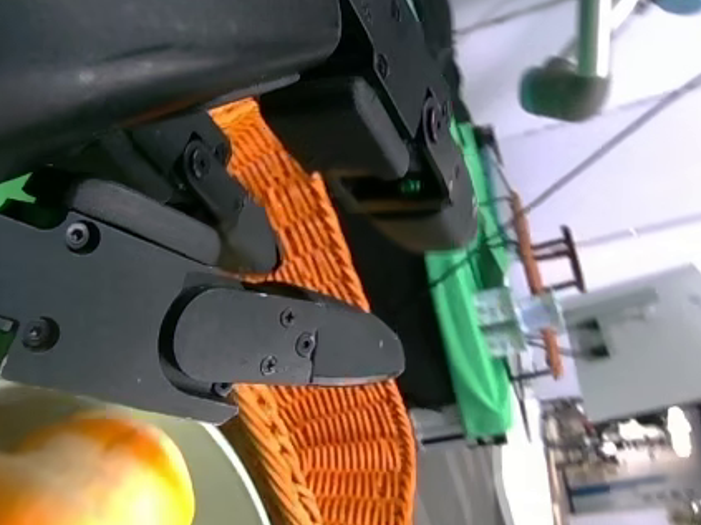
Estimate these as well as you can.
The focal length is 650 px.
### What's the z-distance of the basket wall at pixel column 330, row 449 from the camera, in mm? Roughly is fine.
456mm.

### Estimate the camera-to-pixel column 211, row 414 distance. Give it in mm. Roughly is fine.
107mm.

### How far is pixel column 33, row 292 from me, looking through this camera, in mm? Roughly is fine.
83mm.

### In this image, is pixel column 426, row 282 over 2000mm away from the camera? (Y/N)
N.

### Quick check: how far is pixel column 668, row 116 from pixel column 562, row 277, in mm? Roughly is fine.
883mm.

